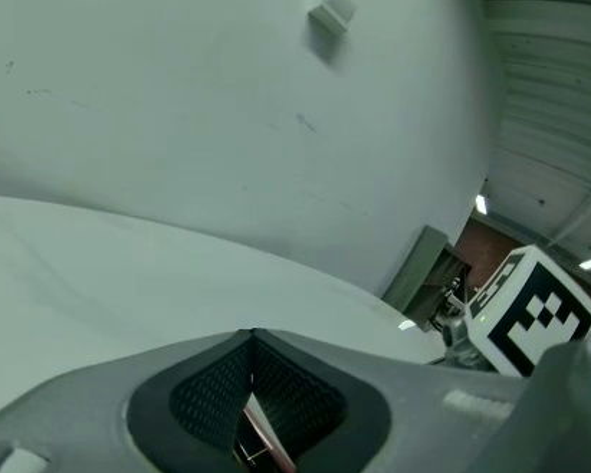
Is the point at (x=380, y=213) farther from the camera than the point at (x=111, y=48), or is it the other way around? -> the point at (x=380, y=213)
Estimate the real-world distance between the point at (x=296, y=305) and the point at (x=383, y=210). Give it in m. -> 0.600 meters
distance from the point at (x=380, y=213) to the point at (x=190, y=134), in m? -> 0.711 meters
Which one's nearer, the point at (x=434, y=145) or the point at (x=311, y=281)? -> the point at (x=311, y=281)
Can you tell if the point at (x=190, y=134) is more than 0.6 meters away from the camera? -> no
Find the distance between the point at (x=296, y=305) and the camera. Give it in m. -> 0.384 meters
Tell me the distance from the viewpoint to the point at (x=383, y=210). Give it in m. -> 0.829 meters
